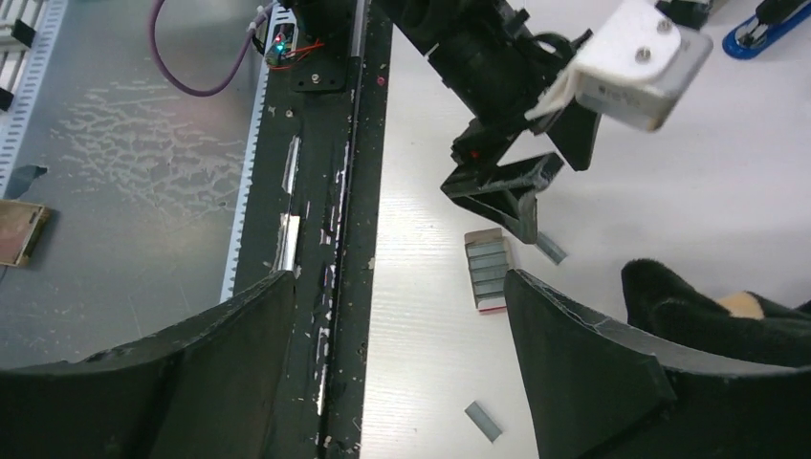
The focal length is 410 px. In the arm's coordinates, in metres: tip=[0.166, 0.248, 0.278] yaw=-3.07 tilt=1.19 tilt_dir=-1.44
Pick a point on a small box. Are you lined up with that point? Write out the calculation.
Small box: pixel (488, 253)
Spot straight below the gripper: (439, 327)
Gap right in the image ≈ 0.050 m
Gap up in the image ≈ 0.072 m
Image right, in the arm's axes = (cos(yaw), sin(yaw)) = (cos(-3.07), sin(-3.07)) = (-0.997, -0.072)
Image up, in the arm's axes = (-sin(yaw), cos(yaw)) = (0.072, -0.997)
Move = gap right × image right + gap up × image up = 0.050 × (-0.997, -0.072) + 0.072 × (0.072, -0.997) = (-0.045, -0.075) m
Goal = tip + move = (0.166, 0.248) + (-0.045, -0.075) = (0.121, 0.173) m
Length of the move = √((-0.045)² + (-0.075)²) = 0.087 m
Lined up (within 0.02 m)? 0.087 ≥ 0.02, so no
